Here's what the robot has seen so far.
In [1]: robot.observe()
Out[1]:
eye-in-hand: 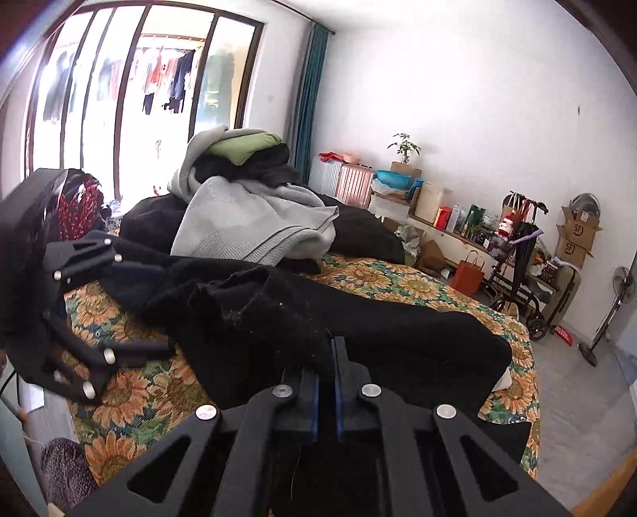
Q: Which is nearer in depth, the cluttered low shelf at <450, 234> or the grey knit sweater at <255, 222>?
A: The grey knit sweater.
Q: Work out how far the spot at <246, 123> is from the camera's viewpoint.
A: 7.1 ft.
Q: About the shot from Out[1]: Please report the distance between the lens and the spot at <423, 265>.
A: 6.7 ft.
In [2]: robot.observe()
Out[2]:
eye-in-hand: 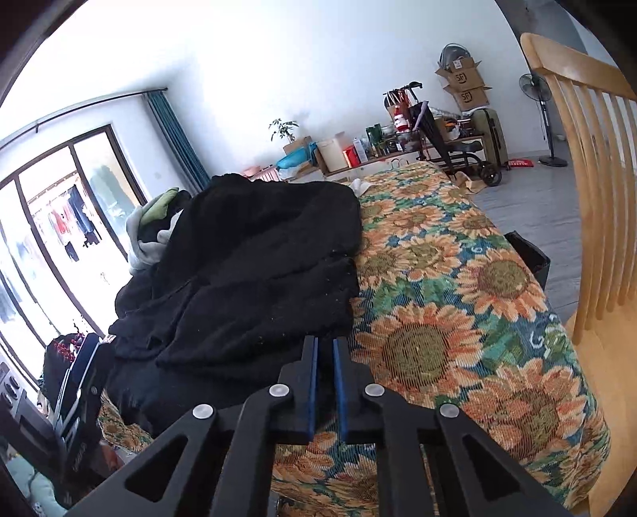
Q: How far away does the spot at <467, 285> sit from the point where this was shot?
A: 0.5 ft.
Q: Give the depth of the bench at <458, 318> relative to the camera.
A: 0.5 ft.
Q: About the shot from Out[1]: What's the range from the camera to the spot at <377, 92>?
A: 6.9 ft.
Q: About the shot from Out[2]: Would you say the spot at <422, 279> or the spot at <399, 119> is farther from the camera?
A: The spot at <399, 119>.
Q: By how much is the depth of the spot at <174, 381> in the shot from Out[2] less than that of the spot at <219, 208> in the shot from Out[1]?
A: 0.5 ft.
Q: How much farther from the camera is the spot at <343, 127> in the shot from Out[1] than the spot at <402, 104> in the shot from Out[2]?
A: 3.4 ft.
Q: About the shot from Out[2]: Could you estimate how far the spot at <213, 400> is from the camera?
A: 0.5 ft.
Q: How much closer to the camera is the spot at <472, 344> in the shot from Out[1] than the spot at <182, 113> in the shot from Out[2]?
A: 6.8 ft.
